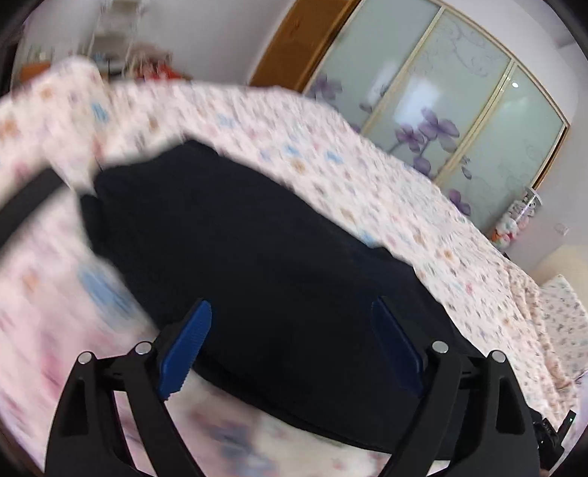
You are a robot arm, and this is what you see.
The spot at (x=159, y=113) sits 30.0 centimetres from the camera.
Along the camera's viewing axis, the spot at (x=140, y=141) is 24.3 centimetres out.
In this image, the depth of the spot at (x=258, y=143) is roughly 43.1 centimetres.
